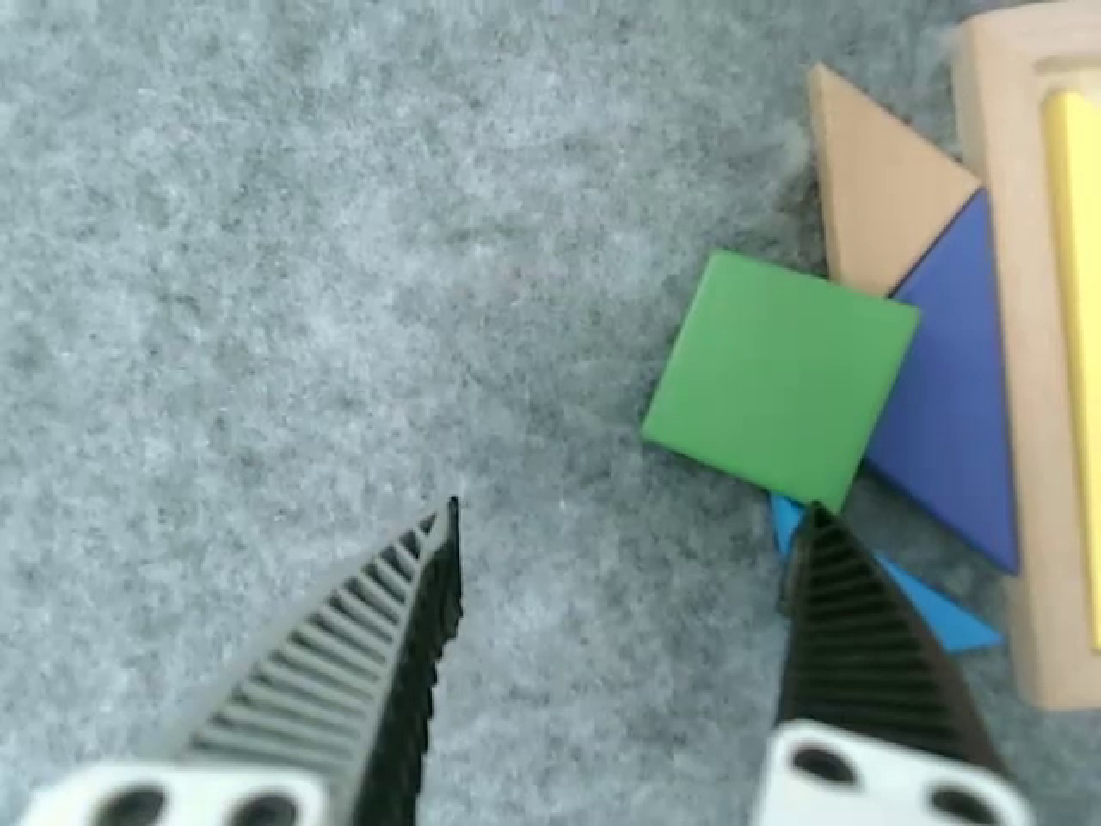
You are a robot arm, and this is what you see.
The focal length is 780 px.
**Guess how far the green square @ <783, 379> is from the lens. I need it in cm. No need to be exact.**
13 cm.

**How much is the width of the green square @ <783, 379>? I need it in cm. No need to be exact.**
3 cm.

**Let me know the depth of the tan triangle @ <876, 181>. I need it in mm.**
133 mm.

